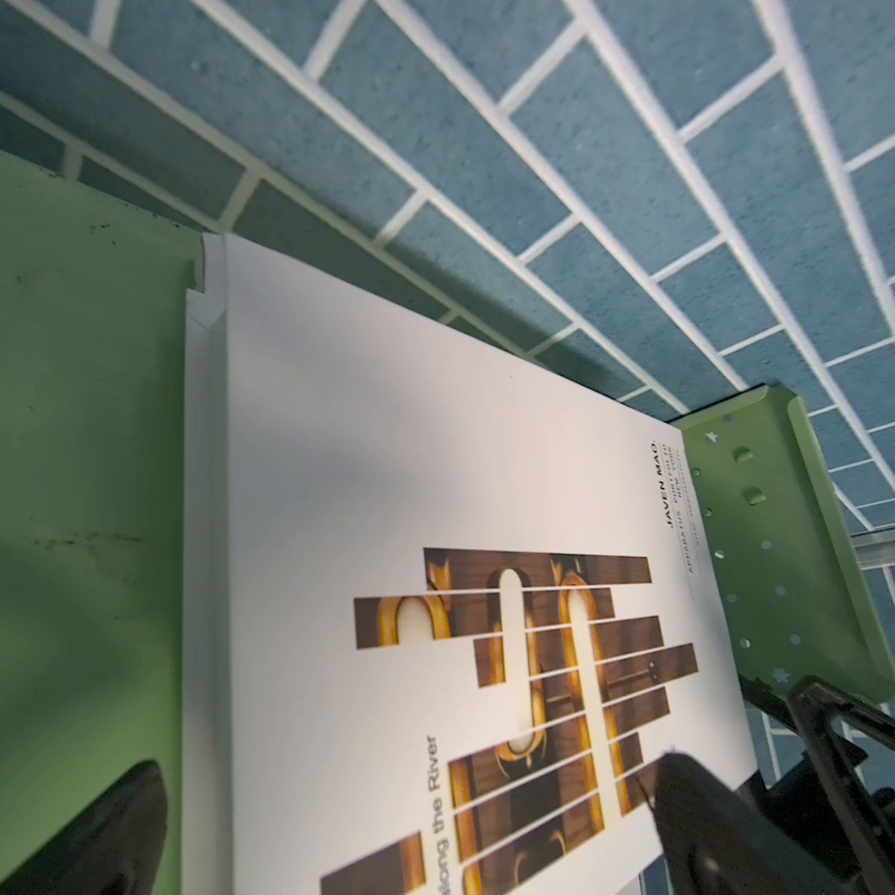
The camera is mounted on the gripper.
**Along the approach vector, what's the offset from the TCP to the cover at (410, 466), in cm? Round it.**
7 cm.

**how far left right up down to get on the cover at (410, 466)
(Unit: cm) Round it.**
Left by 0 cm; up by 2 cm.

